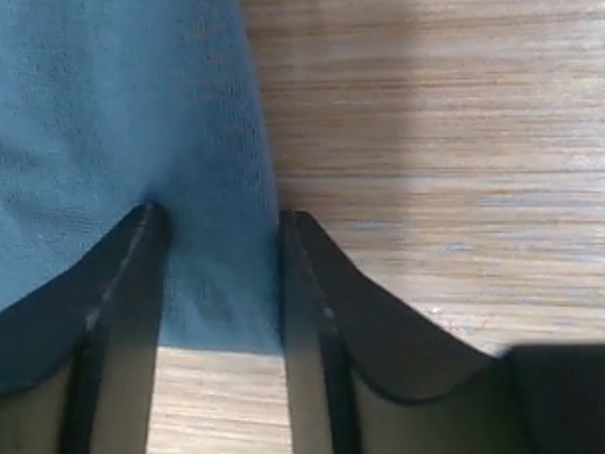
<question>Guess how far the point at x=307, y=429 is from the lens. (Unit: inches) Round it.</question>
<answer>I'd say 4 in.</answer>
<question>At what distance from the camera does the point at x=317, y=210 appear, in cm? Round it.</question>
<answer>I'd estimate 15 cm.</answer>
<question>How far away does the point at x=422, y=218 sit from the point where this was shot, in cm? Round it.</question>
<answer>About 15 cm from the camera.</answer>
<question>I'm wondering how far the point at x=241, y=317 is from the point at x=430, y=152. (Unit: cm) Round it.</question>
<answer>~5 cm</answer>
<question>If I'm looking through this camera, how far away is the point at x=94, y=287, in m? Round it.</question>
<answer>The camera is 0.10 m from the point at x=94, y=287.</answer>
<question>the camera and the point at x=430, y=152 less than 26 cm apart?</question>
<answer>Yep</answer>
